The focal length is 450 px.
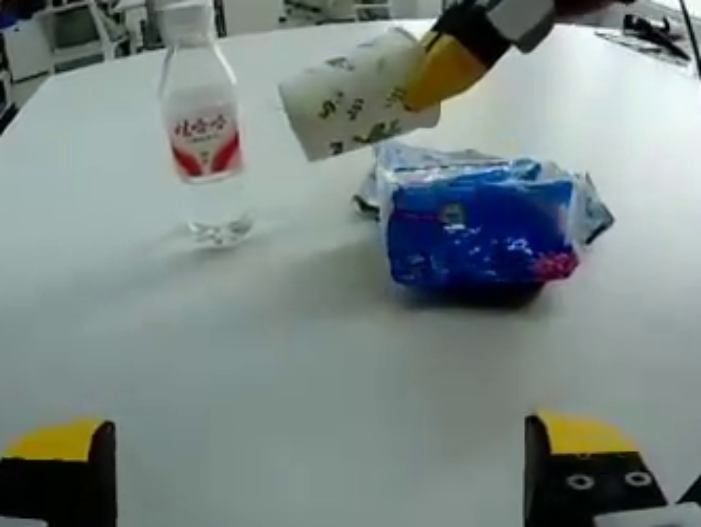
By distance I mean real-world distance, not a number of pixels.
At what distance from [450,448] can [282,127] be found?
41.4cm

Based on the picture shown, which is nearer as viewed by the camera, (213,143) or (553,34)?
(213,143)

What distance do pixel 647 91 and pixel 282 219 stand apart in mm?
823

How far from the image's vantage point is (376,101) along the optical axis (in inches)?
8.98

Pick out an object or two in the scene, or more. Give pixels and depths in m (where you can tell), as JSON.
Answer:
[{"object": "counter", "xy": [265, 423], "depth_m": 0.215}, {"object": "blue snack bag", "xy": [481, 227], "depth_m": 0.287}, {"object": "water bottle", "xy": [202, 129]}, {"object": "paper cup", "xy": [347, 93], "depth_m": 0.225}]

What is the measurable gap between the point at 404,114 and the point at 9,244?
14.34 inches

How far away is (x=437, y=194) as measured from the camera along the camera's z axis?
0.286 meters

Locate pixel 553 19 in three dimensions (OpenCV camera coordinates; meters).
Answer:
(0.103, -0.117, 0.179)

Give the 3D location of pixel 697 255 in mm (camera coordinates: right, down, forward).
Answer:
(319, 0, 314)

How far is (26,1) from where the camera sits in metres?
2.986

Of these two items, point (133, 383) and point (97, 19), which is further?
point (97, 19)

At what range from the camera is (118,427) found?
205mm

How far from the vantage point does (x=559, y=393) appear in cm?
22.4

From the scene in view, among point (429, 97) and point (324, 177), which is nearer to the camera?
point (429, 97)

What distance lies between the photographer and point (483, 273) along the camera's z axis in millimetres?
269

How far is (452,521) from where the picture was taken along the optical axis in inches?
6.82

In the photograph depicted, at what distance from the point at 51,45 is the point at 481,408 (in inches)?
111.74

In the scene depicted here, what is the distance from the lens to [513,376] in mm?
235
